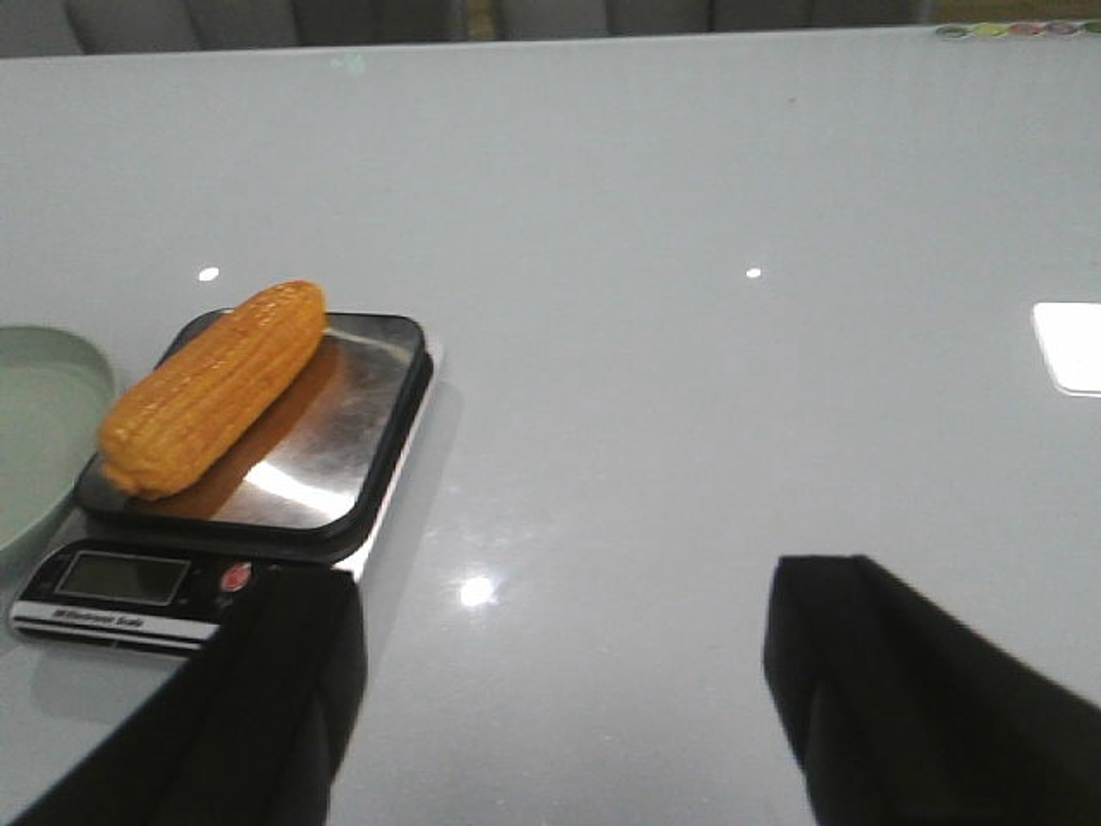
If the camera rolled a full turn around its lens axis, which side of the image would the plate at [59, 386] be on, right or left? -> left
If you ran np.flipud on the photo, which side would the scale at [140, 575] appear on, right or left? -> left
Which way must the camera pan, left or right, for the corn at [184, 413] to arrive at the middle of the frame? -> left
